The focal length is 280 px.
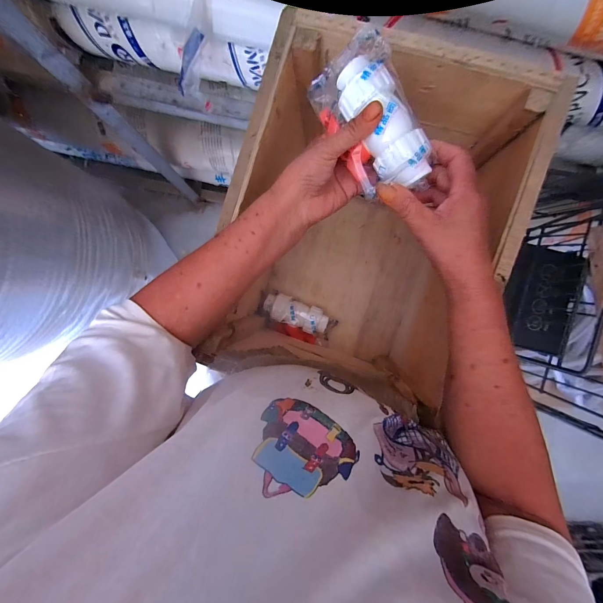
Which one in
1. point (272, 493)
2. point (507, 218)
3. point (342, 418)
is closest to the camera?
point (272, 493)

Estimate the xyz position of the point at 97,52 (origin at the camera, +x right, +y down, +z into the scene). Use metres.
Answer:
(-0.338, -0.413, 0.471)

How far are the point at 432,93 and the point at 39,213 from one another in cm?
69.1

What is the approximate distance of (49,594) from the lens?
98 mm

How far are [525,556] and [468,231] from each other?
24.6 centimetres

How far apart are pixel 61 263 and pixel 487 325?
763mm

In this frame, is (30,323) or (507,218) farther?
(30,323)

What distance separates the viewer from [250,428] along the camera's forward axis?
0.603 feet

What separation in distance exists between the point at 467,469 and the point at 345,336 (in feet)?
1.045

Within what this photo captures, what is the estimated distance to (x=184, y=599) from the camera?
10.7 centimetres

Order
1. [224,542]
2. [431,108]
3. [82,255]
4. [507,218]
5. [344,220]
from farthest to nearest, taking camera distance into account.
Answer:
[82,255], [344,220], [431,108], [507,218], [224,542]

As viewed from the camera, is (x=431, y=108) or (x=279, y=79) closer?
(x=279, y=79)

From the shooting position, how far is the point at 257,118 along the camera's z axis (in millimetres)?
313

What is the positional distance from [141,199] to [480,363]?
4.545 feet

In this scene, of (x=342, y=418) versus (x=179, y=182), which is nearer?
(x=342, y=418)

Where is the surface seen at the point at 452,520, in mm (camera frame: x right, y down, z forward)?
(96, 139, 181)

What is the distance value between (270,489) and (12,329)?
67.4 cm

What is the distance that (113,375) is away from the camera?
0.204m

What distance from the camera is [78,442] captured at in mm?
152

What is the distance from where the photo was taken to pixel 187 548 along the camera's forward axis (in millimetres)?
120

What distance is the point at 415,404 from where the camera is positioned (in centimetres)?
31.2

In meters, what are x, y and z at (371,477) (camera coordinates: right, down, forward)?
(0.047, 0.117, 0.189)

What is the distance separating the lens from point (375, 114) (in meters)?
0.247
